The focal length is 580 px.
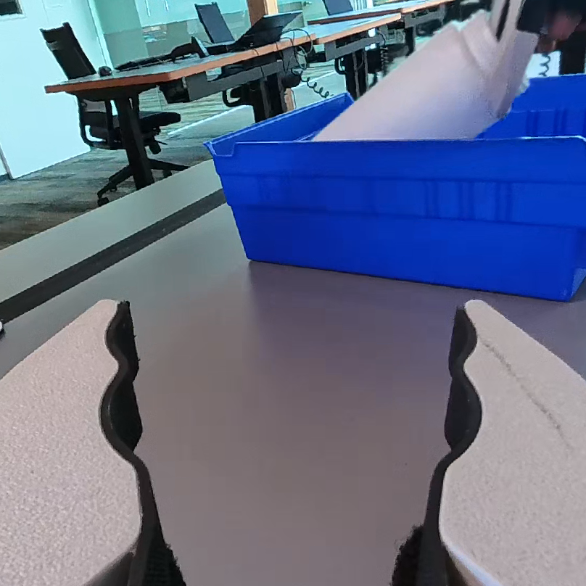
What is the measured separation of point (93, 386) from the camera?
0.316 feet

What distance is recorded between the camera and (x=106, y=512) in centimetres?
7.3

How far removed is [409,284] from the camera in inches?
16.50

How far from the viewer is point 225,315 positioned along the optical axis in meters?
0.421

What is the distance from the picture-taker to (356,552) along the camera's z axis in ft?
0.695

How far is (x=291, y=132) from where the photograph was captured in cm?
55.5
